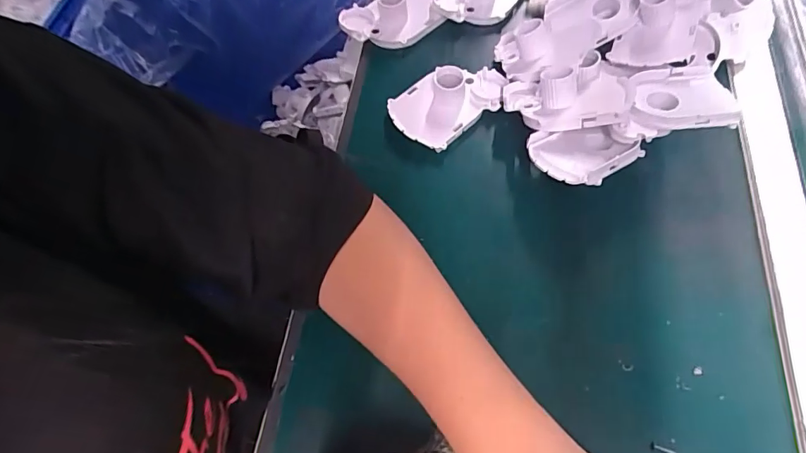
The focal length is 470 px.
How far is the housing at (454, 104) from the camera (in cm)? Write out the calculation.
Edge pixels: (402, 134), (498, 72)
Physical span ≈ 10.0 cm
Span in pixels = √((498 − 402)² + (134 − 72)²) = 114 px
Depth = focal length × physical span / span in pixels = 470 × 10.0 / 114 = 41.2 cm
